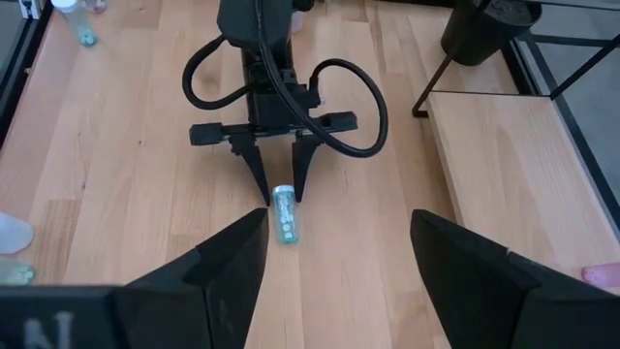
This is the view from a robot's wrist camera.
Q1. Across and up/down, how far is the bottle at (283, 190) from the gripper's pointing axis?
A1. 4.0 centimetres left and 8.9 centimetres down

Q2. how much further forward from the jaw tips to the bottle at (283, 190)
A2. Around 23.3 centimetres

